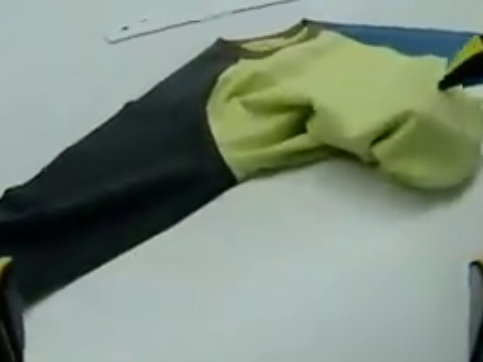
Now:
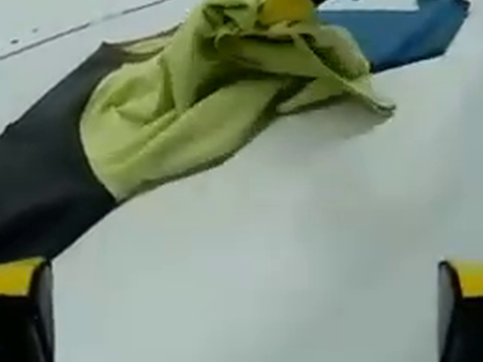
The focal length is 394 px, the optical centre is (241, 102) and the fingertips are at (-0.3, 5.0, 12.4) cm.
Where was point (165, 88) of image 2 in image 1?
[285, 85]
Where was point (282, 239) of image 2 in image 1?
[385, 228]
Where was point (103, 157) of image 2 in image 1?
[227, 141]
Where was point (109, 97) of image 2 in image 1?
[232, 88]
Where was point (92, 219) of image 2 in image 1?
[211, 194]
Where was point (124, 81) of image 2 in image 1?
[245, 74]
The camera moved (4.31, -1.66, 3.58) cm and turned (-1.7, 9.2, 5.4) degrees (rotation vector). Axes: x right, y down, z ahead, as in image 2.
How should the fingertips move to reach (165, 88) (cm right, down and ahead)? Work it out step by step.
In image 1: (285, 85)
Lens distortion: small
Corrected for the turn = (285, 85) rotated by (1.7, -9.2, -5.4) degrees = (219, 72)
Disparity in x = 219 - 165 = 54 px
Pixels from centre = 219 - 241 = -22 px
Depth = (focal length × move right - pixels from centre × move ahead) / disparity = (394 × 4.31 - (-22) × 3.58) / 54 = (1698.14 - (-78.76)) / 54 = 1776.9 / 54 = 32.9 cm
Right of the camera = (x - centre x) × depth / focal length = (165 - 241) × 32.9 / 394 = -6.3 cm
Down from the camera = (y - centre y) × depth / focal length = (88 - 102) × 32.9 / 394 = -1.2 cm
Offset = (right, down, depth) - fingertips = (-6.3, -1.2, 32.9) - (-0.3, 5.0, 12.4) = (-6.0, -6.2, 20.5) cm
Between the fingers? no
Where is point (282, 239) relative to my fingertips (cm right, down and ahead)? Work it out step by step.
In image 1: (385, 228)
Lens distortion: too large to triangulate
Depth ≈ 22.9 cm
Right of the camera ≈ 2.5 cm
Down from the camera ≈ 8.4 cm
Offset = (right, down, depth) - fingertips = (2.5, 8.4, 22.9) - (-0.3, 5.0, 12.4) = (2.8, 3.4, 10.5) cm
Between the fingers? no
